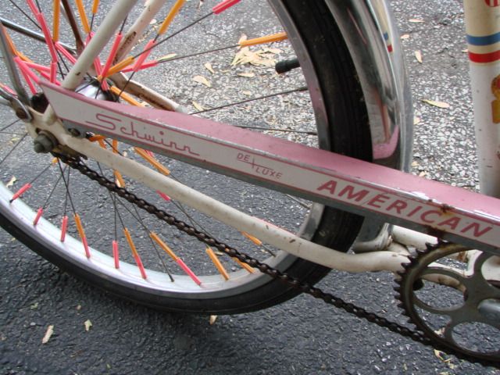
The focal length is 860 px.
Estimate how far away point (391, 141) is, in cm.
75.6
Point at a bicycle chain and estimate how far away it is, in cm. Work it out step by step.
Position in the image: (263, 266)
Edges: (57, 156), (498, 366)
Size in the image = √((498 − 57)² + (366 − 156)²) = 488 px
Actual size ≈ 50.3 cm
Depth = focal length × actual size ÷ size in the image = 860 × 50.3 ÷ 488 = 88.6 cm
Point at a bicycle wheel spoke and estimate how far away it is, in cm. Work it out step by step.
Position in the image: (252, 99)
Edges: (190, 113), (307, 88)
Size in the image = √((307 − 190)² + (113 − 88)²) = 120 px
Actual size ≈ 12.4 cm
Depth = focal length × actual size ÷ size in the image = 860 × 12.4 ÷ 120 = 88.9 cm
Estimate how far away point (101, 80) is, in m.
0.86
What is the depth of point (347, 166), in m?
0.75
